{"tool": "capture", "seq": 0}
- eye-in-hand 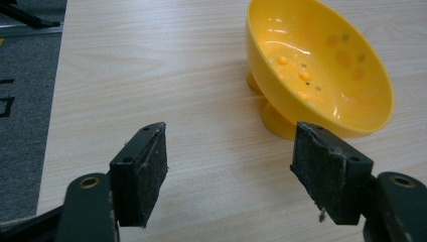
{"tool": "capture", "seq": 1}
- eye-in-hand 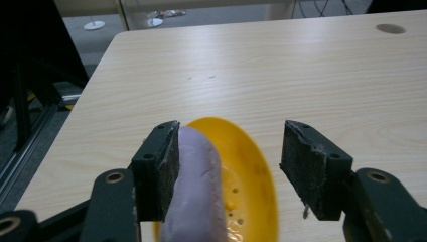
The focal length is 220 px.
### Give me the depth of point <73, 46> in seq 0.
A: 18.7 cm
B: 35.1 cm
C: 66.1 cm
A

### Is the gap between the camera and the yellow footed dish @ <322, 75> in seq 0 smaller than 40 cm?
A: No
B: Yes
B

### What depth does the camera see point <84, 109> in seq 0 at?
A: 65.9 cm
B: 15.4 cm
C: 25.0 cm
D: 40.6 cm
B

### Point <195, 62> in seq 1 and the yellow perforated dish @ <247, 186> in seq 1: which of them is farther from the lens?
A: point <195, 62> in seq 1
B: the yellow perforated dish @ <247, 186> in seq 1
A

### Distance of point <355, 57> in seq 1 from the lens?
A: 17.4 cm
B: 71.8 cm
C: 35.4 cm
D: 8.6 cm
C

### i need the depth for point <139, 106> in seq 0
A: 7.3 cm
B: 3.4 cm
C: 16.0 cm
C

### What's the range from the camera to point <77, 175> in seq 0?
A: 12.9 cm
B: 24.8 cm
A

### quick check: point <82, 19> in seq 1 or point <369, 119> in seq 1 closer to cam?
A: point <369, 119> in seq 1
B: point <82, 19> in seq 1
A

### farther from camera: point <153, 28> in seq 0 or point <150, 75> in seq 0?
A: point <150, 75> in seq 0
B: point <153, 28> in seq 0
B

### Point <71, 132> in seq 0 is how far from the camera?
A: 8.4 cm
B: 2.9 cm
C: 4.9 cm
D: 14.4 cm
D

